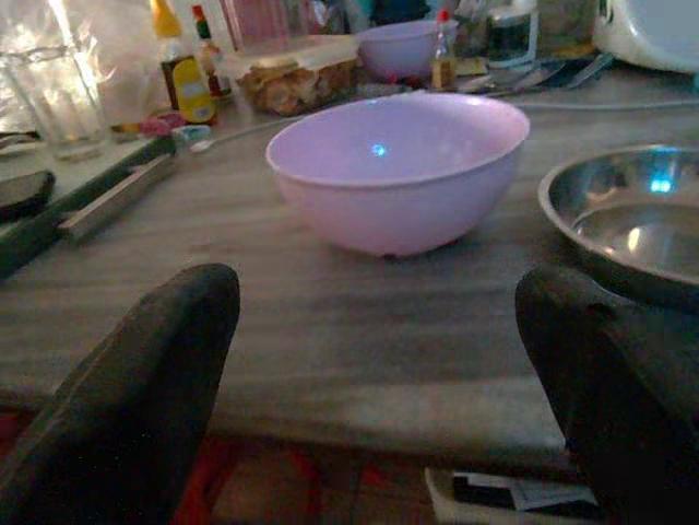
How far back from pixel column 273, row 321 is the lilac bowl at column 398, row 170 along the optical axis? Around 7.1 centimeters
How far back from pixel column 582, row 409 is pixel column 501, row 179 along the optical axis? Around 14.1 centimeters
How far back from pixel column 201, row 408 is pixel column 523, row 243 along the optical axis? Around 16.8 centimeters
How far back from pixel column 213, row 375 is pixel column 99, row 264 along the optical axis? Around 22.2 centimeters
